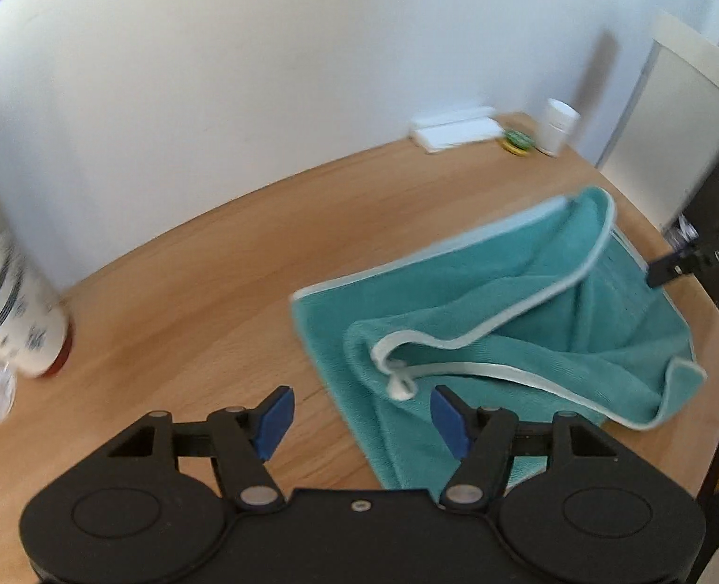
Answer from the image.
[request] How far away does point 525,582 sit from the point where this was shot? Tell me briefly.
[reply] About 3.5 cm from the camera.
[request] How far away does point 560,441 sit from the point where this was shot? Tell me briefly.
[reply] About 7.4 cm from the camera.
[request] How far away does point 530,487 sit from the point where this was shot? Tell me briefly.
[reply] About 5.7 cm from the camera.
